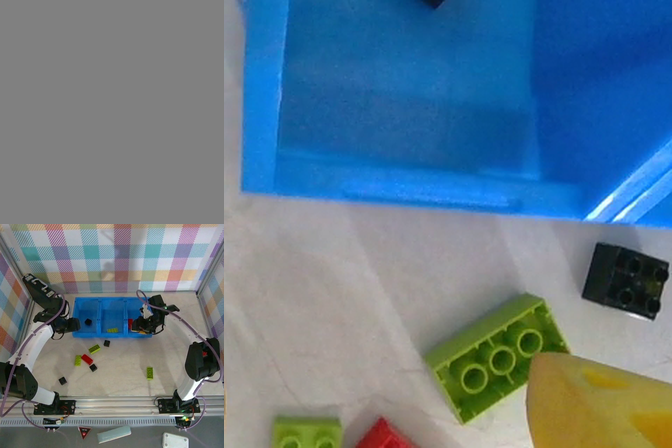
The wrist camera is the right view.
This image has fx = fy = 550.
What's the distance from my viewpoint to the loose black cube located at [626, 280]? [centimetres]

27.6 cm.

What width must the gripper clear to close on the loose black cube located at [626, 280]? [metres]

0.038 m.

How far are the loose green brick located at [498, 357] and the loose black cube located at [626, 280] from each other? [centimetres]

7.7 cm.

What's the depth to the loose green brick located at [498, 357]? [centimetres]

26.7 cm.

